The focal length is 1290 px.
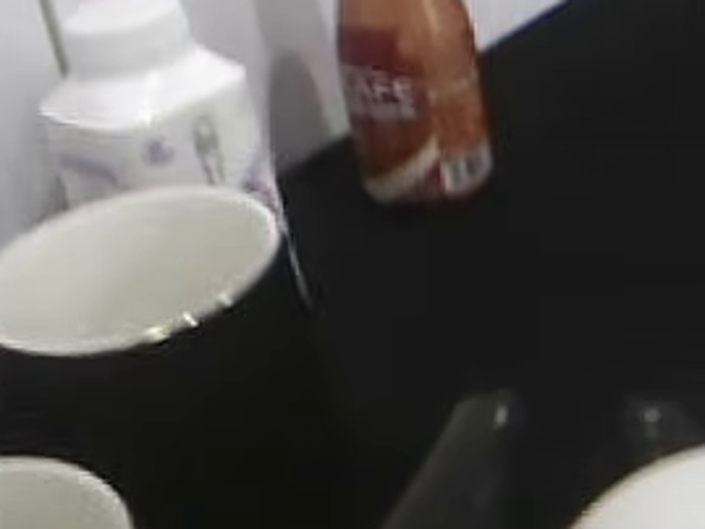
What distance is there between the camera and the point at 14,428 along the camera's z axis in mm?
326

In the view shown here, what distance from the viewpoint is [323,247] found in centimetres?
50.1

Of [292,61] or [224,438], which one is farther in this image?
[292,61]

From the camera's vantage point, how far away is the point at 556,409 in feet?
1.269

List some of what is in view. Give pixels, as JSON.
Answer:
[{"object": "black mug", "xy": [148, 326]}]

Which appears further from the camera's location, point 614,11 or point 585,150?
point 614,11

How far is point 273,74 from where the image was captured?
21.64 inches

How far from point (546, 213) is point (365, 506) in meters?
0.171

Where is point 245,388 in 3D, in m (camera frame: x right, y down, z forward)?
(-0.026, 0.030, 0.331)

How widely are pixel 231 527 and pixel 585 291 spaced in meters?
0.160

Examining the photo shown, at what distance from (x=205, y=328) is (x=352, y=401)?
3.90 inches

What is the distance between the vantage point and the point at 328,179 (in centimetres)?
55.2

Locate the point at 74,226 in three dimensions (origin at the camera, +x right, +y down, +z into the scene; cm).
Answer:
(-7.5, -1.1, 37.1)

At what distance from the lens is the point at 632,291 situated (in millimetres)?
435

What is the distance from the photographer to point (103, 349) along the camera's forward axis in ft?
1.024

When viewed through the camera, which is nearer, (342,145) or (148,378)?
(148,378)

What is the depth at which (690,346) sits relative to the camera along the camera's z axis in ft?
1.314

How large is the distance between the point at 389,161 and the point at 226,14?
93 millimetres
